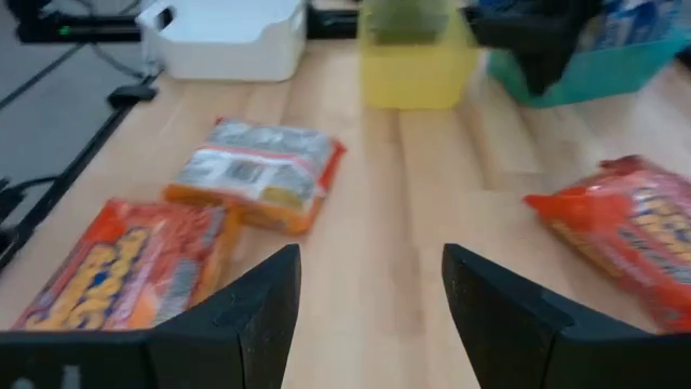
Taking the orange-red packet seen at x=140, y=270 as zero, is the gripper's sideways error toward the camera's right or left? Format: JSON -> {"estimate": "right"}
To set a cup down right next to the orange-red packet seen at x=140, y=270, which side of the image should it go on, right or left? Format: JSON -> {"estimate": "left"}
